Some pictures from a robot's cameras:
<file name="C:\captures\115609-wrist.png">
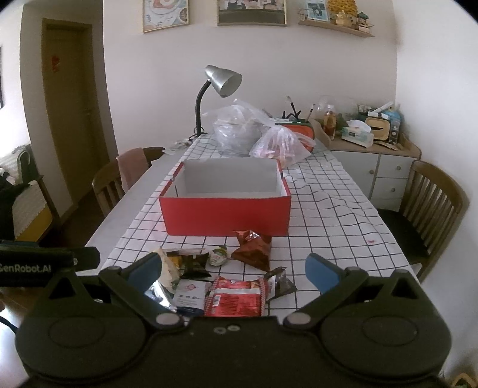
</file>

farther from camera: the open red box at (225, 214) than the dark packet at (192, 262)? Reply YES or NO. YES
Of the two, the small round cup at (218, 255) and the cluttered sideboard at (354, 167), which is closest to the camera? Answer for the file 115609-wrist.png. the small round cup
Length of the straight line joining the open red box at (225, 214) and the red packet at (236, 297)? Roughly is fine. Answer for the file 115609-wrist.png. 19 centimetres
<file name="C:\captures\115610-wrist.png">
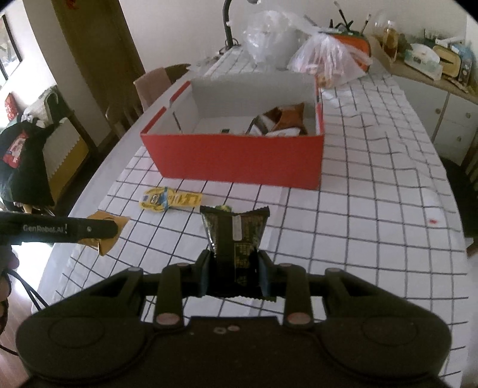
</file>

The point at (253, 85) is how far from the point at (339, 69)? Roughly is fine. 27 centimetres
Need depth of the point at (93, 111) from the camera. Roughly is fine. 180 centimetres
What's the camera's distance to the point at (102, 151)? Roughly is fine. 195 centimetres
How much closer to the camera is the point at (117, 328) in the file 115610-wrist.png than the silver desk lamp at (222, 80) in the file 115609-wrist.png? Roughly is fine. 81 centimetres
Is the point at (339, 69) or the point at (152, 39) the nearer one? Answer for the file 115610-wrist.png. the point at (339, 69)
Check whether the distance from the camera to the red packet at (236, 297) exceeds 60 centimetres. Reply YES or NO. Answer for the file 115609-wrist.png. NO
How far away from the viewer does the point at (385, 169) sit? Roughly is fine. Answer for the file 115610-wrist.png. 33 centimetres
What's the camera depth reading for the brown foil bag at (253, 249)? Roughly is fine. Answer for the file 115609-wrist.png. 41 centimetres
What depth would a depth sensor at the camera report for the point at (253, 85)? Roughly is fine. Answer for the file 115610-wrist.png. 42 centimetres
